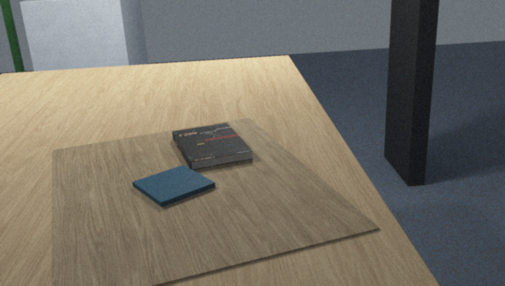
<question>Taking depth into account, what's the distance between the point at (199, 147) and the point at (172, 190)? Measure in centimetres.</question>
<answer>16.2</answer>
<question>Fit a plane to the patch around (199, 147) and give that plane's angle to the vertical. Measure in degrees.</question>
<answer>90</answer>
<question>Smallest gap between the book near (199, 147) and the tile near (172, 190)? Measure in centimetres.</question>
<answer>0.6</answer>
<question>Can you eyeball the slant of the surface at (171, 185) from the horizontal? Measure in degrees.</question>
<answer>0</answer>
